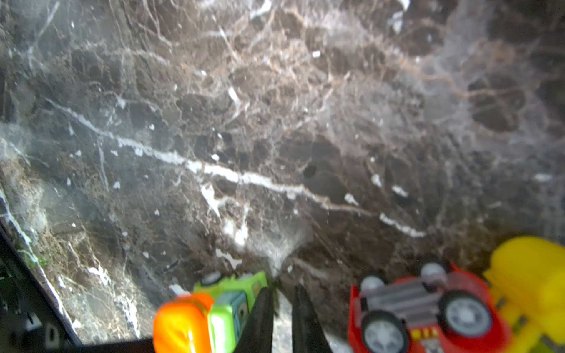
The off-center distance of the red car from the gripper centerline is 4cm right.
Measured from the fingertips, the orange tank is 5cm away.
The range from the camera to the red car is 6cm.
